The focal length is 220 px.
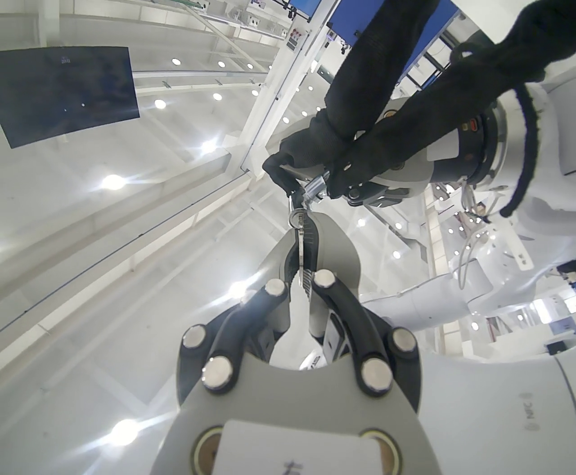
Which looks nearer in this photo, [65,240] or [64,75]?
[64,75]

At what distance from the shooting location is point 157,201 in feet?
12.89

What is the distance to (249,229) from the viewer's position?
15.246 feet

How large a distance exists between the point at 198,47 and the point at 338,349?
6787mm

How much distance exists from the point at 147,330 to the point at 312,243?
13.763 ft

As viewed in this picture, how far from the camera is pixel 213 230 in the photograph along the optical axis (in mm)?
4353

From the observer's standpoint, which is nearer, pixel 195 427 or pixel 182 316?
pixel 195 427

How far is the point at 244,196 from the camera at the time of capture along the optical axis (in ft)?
16.11

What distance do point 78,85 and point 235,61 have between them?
164.32 inches

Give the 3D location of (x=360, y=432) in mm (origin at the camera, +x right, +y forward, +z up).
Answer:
(17, 48, -48)

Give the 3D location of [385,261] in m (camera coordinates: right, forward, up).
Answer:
(2.530, 5.630, -0.913)

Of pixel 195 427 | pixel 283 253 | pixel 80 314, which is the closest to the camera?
pixel 195 427

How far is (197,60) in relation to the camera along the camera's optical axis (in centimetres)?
479.4

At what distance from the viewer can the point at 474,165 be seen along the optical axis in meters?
0.17

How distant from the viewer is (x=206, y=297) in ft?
12.43

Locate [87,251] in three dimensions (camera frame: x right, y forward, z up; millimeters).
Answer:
(-3168, 3218, -398)

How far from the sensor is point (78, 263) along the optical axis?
121.85 inches

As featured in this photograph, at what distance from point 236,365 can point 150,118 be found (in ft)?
16.86

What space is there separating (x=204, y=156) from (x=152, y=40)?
2.65 metres

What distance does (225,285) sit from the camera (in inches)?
156.91

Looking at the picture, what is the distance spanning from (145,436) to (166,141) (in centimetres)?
463.7

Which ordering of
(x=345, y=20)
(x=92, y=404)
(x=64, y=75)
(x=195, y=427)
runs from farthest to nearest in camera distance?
(x=92, y=404)
(x=64, y=75)
(x=345, y=20)
(x=195, y=427)

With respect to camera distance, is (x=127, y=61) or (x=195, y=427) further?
(x=127, y=61)
